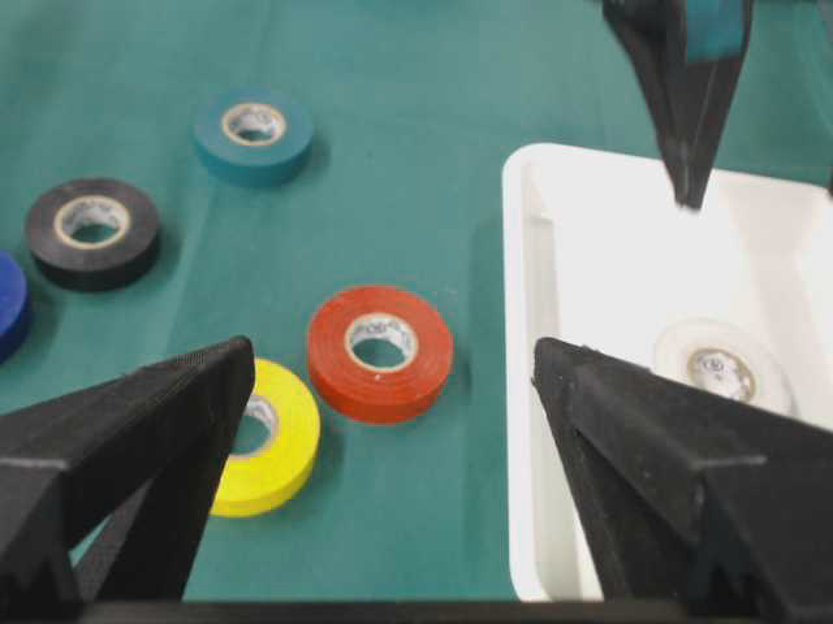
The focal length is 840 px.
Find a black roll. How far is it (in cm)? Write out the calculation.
Location: (102, 265)
Edge pixels: (26, 234), (158, 234)
Apparent size = 158 - 26 = 132 px
True size ≈ 6.3 cm
Distance = focal length * true size / apparent size = 840 * 6.3 / 132 = 40.1 cm
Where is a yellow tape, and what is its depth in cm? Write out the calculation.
Location: (262, 480)
Edge pixels: (254, 514), (295, 375)
Apparent size = sqrt((295 - 254)^2 + (514 - 375)^2) = 145 px
True size ≈ 6.7 cm
Distance = focal length * true size / apparent size = 840 * 6.7 / 145 = 38.8 cm
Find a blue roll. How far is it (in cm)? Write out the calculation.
Location: (253, 133)
Edge pixels: (197, 120), (306, 153)
Apparent size = sqrt((306 - 197)^2 + (153 - 120)^2) = 114 px
True size ≈ 6.6 cm
Distance = focal length * true size / apparent size = 840 * 6.6 / 114 = 48.6 cm
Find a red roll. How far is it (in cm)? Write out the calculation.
Location: (368, 393)
Edge pixels: (307, 354), (452, 354)
Apparent size = 452 - 307 = 145 px
True size ≈ 7.1 cm
Distance = focal length * true size / apparent size = 840 * 7.1 / 145 = 41.1 cm
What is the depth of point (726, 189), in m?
0.494
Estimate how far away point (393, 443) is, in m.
0.400
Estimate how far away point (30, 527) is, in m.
0.080
